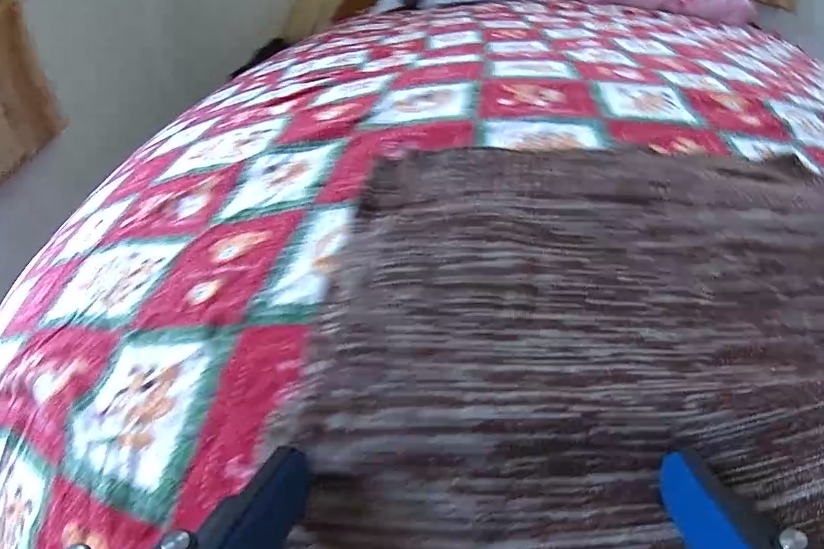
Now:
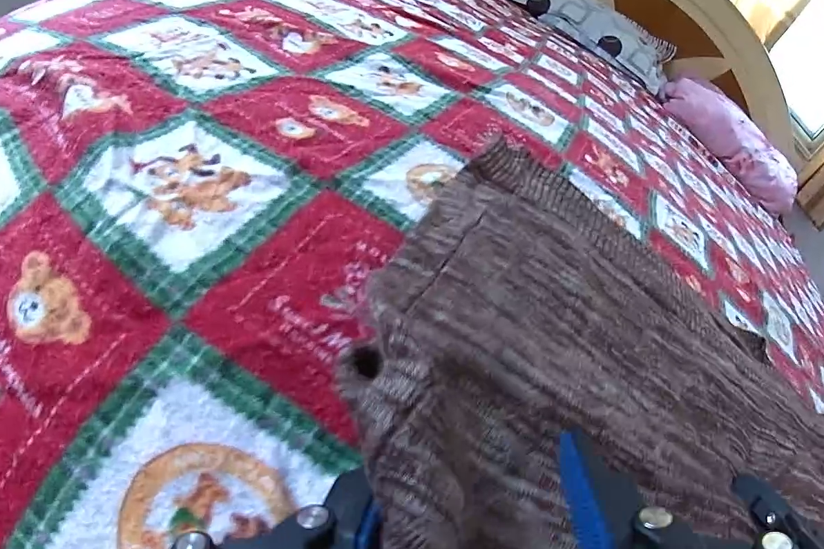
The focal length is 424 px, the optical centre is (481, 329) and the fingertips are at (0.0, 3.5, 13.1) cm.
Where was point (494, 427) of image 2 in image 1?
[443, 500]
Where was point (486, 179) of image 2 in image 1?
[376, 211]
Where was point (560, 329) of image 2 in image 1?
[502, 320]
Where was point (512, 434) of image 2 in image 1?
[470, 497]
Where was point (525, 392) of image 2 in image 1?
[460, 444]
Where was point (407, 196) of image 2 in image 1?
[315, 282]
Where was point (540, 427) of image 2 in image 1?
[503, 472]
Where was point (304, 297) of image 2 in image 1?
[248, 448]
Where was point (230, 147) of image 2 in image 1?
[160, 347]
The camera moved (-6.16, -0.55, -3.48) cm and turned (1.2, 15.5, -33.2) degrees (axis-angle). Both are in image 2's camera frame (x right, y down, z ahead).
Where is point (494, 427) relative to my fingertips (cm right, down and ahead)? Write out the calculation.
Match in image 1: (443, 500)
Lens distortion: small
Without the rotation = (443, 500) rotated by (-1.2, -15.5, 33.2) degrees = (224, 438)
Shift in x = 224 - 494 = -270 px
Pixels from centre = 224 - 481 = -257 px
Depth = (focal length * move right - pixels from centre * move ahead) / shift = (424 * (-6.16) - (-257) * (-3.48)) / (-270) = (-2611.84 - 894.36) / (-270) = -3506.2 / (-270) = 13.0 cm
Right of the camera = (x - centre x) * depth / focal length = (494 - 481) * 13.0 / 424 = 0.4 cm
Down from the camera = (y - centre y) * depth / focal length = (427 - 329) * 13.0 / 424 = 3.0 cm
Offset = (right, down, depth) - fingertips = (0.4, 3.0, 13.0) - (0.0, 3.5, 13.1) = (0.4, -0.5, -0.1) cm
Between the fingers? yes
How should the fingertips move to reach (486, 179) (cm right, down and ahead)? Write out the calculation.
Match in image 1: (376, 211)
Lens distortion: small
Without the rotation = (376, 211) rotated by (-1.2, -15.5, 33.2) degrees = (341, 136)
Shift in x = 341 - 486 = -145 px
Pixels from centre = 341 - 481 = -140 px
Depth = (focal length * move right - pixels from centre * move ahead) / shift = (424 * (-6.16) - (-140) * (-3.48)) / (-145) = (-2611.84 - 487.2) / (-145) = -3099.04 / (-145) = 21.4 cm
Right of the camera ≈ 0.3 cm
Down from the camera ≈ -7.9 cm
Offset = (right, down, depth) - fingertips = (0.3, -7.9, 21.4) - (0.0, 3.5, 13.1) = (0.3, -11.4, 8.3) cm
Between the fingers? no
